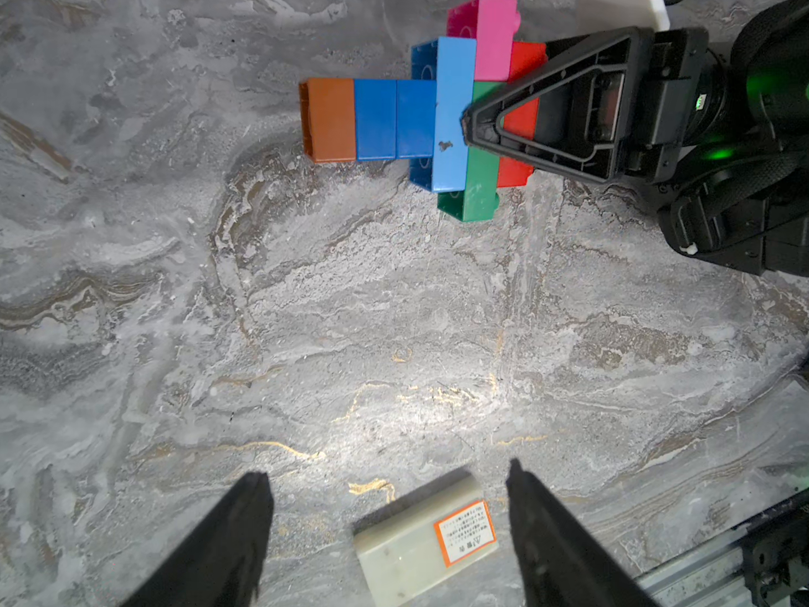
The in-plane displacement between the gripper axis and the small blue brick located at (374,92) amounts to 1 centimeter left and 8 centimeters up.
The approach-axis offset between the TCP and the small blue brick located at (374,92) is 13 centimeters.
